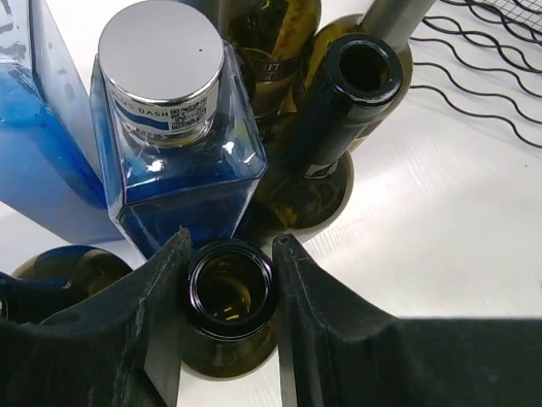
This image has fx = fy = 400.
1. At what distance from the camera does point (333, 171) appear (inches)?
8.4 inches
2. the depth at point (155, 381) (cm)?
8.6 centimeters
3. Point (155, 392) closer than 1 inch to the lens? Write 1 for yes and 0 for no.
0
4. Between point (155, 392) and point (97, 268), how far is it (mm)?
125 millimeters
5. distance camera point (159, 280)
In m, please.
0.097 meters
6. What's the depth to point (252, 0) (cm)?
24.7 centimeters
